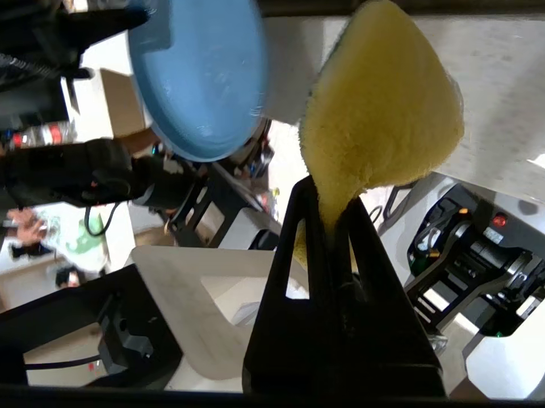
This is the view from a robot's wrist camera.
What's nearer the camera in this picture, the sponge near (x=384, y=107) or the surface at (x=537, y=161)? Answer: Closer: the sponge near (x=384, y=107)
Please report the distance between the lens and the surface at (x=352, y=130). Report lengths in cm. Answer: 10.3cm or so.
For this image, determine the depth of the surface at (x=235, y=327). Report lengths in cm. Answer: 28.6cm.
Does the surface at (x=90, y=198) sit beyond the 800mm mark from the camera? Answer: No
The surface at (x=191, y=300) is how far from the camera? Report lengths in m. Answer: It's about 0.286m away.
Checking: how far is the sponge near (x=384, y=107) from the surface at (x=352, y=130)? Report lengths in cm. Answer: About 1.2cm.
